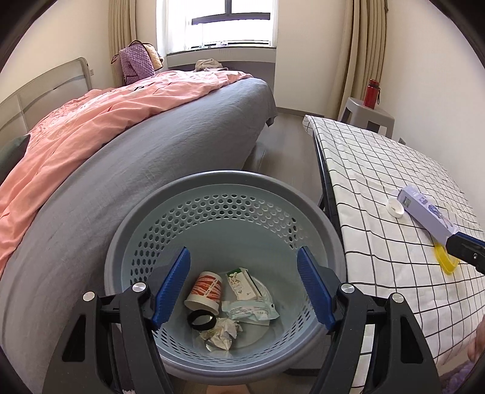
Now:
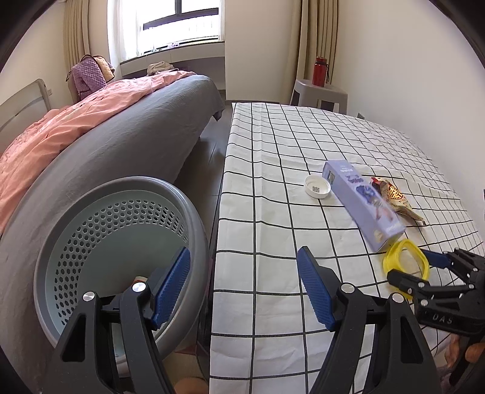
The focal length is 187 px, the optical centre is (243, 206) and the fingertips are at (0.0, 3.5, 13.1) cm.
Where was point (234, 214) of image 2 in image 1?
[352, 222]
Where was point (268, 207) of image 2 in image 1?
[370, 220]
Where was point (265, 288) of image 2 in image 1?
[379, 281]
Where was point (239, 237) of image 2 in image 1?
[359, 242]
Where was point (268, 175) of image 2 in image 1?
[362, 192]
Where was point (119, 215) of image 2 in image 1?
[213, 207]
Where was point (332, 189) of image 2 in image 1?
[408, 211]
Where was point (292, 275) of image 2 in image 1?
[390, 273]
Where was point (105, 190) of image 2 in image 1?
[204, 179]
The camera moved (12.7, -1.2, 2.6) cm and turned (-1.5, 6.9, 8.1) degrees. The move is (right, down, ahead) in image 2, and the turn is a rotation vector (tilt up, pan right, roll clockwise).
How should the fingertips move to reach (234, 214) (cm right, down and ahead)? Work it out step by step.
Same point in image 1: (352, 222)
Lens distortion: too large to triangulate
Depth ≈ 20.5 cm
Right of the camera = (x − centre x) × depth / focal length = (234 − 243) × 20.5 / 187 = -1.0 cm
Down from the camera = (y − centre y) × depth / focal length = (214 − 206) × 20.5 / 187 = 0.9 cm
Offset = (right, down, depth) − fingertips = (-1.0, 0.9, 20.5) − (0.0, 3.5, 13.1) = (-1.0, -2.6, 7.4) cm
Between the fingers? no
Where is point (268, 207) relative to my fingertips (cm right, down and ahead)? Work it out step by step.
Same point in image 1: (370, 220)
Lens distortion: too large to triangulate
Depth ≈ 22.1 cm
Right of the camera = (x − centre x) × depth / focal length = (268 − 243) × 22.1 / 187 = 3.0 cm
Down from the camera = (y − centre y) × depth / focal length = (207 − 206) × 22.1 / 187 = 0.1 cm
Offset = (right, down, depth) − fingertips = (3.0, 0.1, 22.1) − (0.0, 3.5, 13.1) = (3.0, -3.4, 9.0) cm
Between the fingers? no
